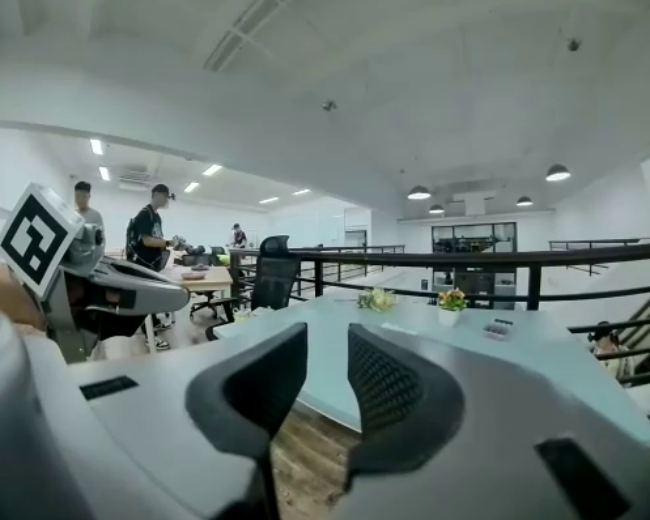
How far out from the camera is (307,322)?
0.816 meters

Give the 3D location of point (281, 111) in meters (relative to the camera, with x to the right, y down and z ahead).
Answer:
(-0.703, -2.327, 2.563)

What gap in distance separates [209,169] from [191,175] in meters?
1.466

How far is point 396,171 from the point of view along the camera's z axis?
4780mm

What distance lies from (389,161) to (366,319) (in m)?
4.619

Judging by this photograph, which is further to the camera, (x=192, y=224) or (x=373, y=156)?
(x=192, y=224)

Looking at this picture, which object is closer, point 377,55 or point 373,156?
point 377,55

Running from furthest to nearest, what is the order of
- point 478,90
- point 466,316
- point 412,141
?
1. point 412,141
2. point 478,90
3. point 466,316

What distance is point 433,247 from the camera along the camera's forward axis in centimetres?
618.5

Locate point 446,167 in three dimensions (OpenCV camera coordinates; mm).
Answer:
(3184, -2312, 4277)

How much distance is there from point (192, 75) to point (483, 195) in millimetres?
7262

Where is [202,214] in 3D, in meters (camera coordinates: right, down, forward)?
(-3.771, -1.286, 5.376)

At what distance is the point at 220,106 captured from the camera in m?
1.956

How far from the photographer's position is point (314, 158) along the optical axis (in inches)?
130.81

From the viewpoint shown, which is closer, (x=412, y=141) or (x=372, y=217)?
(x=412, y=141)

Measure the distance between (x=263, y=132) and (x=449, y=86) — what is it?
2962mm

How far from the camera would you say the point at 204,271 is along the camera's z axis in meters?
2.151

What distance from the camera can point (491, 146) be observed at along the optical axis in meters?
3.128

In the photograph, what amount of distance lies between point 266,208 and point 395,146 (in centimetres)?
442.5

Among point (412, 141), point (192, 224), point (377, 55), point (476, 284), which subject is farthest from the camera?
point (476, 284)

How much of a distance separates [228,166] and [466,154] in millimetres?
4986

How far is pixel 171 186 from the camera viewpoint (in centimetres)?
476.8

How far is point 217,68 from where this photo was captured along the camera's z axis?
5.330 feet
